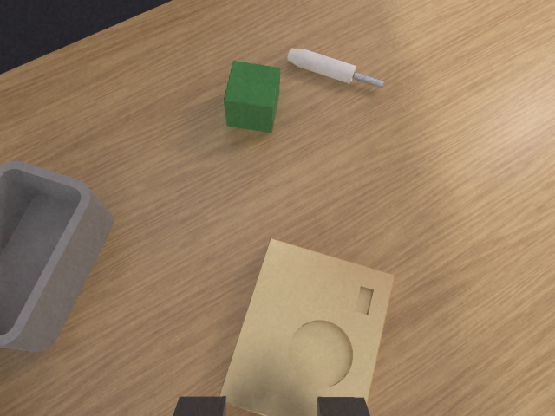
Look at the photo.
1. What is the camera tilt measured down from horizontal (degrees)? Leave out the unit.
69
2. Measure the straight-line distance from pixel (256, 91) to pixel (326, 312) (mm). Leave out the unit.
112
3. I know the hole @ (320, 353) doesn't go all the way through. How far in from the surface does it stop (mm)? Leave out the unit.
6
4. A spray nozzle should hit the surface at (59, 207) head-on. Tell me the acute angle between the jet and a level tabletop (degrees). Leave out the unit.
90
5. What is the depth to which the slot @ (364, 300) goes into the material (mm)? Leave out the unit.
4
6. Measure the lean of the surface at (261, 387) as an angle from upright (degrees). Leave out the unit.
90
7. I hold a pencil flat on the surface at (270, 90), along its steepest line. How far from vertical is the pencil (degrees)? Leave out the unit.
89
